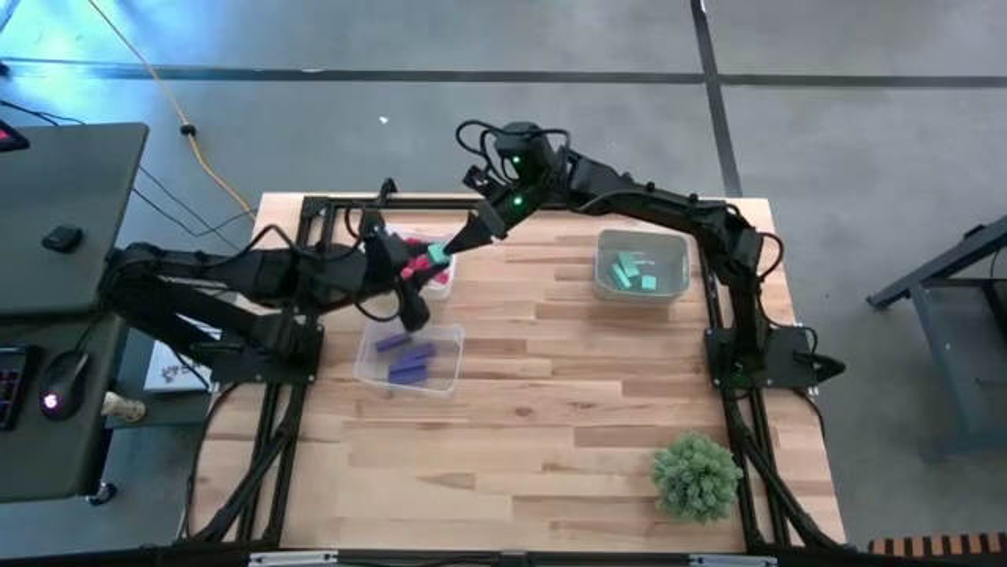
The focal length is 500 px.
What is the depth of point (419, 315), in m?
0.702
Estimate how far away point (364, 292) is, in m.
0.698
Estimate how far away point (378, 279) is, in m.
0.689
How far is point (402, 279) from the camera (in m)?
0.725
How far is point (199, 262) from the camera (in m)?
0.660
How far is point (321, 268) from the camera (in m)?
0.602
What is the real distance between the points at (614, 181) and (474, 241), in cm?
22.2
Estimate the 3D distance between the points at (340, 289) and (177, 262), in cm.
23.6
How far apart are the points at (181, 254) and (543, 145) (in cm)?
50.7
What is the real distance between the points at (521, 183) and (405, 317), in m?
0.266
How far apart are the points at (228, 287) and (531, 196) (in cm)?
44.0
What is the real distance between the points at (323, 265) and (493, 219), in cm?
23.2
